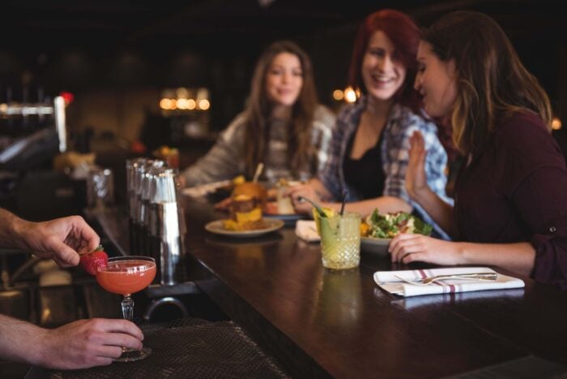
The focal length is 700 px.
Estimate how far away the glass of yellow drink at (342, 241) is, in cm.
207.2
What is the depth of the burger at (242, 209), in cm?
266.0
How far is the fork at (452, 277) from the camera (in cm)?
185.0
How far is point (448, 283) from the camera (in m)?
1.81
